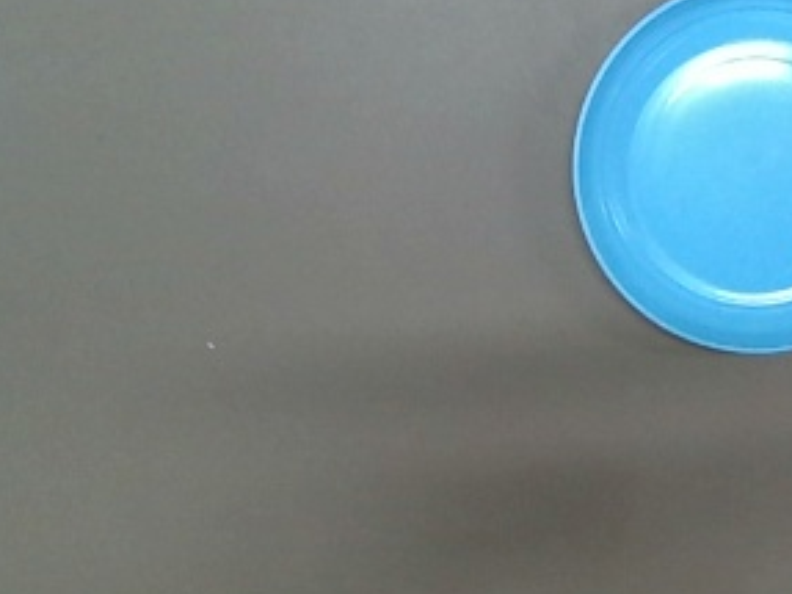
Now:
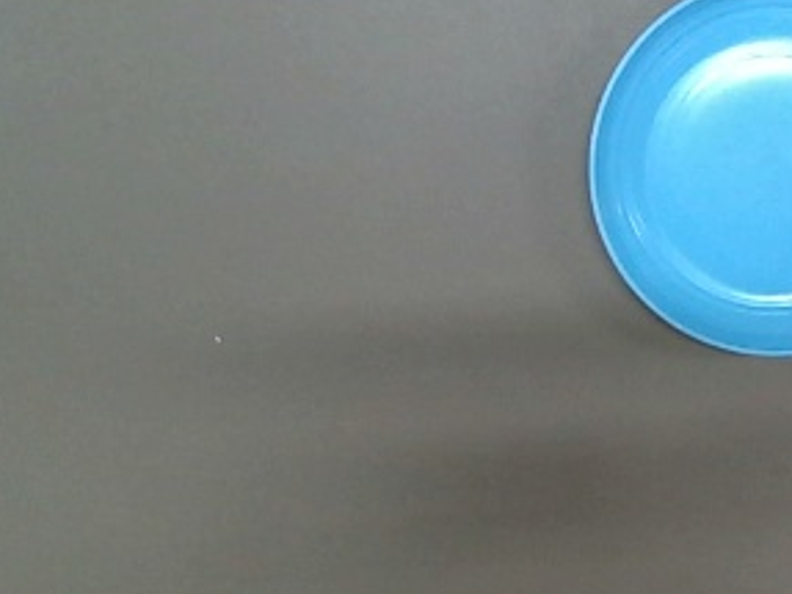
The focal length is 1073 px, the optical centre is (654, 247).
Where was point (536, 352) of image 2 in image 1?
[525, 353]
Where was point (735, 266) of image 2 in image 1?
[719, 266]
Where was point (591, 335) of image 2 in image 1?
[579, 336]
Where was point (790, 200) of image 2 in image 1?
[772, 199]
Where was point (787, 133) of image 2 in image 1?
[768, 134]
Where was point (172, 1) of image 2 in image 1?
[162, 14]
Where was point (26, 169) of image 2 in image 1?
[21, 181]
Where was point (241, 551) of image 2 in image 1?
[236, 555]
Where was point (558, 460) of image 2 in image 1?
[548, 460]
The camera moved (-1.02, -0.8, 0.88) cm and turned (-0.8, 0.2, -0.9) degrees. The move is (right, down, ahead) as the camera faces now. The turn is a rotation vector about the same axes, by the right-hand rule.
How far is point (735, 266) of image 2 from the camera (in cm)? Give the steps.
Match in image 1: (719, 266)
Lens distortion: small
Without the rotation = (719, 266) rotated by (0.8, -0.2, 0.9) degrees = (715, 252)
Parallax in x = 715 - 735 = -20 px
Pixels from centre = 715 - 654 = 61 px
Depth = (focal length * move right - pixels from centre * move ahead) / parallax = (1073 * (-1.02) - 61 * 0.88) / (-20) = (-1094.46 - 53.68) / (-20) = -1148.14 / (-20) = 57.4 cm
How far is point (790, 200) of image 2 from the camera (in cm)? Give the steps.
Match in image 1: (772, 199)
Lens distortion: small
Without the rotation = (772, 199) rotated by (0.8, -0.2, 0.9) degrees = (769, 186)
Parallax in x = 769 - 790 = -21 px
Pixels from centre = 769 - 654 = 115 px
Depth = (focal length * move right - pixels from centre * move ahead) / parallax = (1073 * (-1.02) - 115 * 0.88) / (-21) = (-1094.46 - 101.2) / (-21) = -1195.66 / (-21) = 56.9 cm
